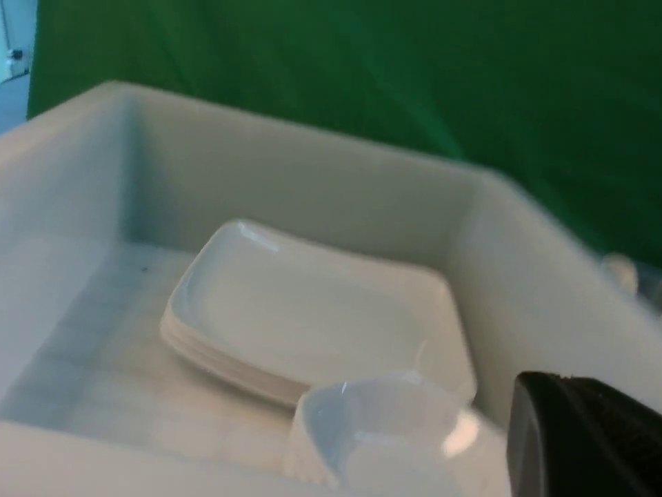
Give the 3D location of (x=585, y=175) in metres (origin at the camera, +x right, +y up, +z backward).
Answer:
(0.260, 0.074, -0.640)

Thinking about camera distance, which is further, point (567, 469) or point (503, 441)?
point (503, 441)

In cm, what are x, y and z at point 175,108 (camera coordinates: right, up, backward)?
(-14.2, 12.8, -57.3)

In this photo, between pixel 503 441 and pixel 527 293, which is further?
pixel 527 293

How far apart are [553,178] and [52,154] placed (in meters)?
0.469

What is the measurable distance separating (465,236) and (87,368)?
0.369 m

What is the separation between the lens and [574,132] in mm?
622

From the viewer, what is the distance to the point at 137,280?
548 millimetres

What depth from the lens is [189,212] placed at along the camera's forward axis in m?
0.608

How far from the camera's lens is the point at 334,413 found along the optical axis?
1.110ft

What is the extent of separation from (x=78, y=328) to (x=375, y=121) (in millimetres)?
330

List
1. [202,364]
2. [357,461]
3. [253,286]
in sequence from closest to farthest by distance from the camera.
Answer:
[357,461] → [202,364] → [253,286]

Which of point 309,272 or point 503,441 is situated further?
point 309,272

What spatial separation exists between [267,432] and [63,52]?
0.400 meters

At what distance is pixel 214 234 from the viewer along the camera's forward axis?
1.846 ft

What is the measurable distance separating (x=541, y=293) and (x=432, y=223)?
176 millimetres

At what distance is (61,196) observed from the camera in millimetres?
442

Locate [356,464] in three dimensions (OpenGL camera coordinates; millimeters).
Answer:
(13, -112, -322)

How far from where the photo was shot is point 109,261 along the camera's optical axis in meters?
0.565

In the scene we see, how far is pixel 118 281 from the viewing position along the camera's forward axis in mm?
536

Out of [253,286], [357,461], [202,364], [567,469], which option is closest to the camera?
[567,469]

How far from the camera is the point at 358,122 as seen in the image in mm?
609

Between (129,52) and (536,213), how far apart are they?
0.394 m
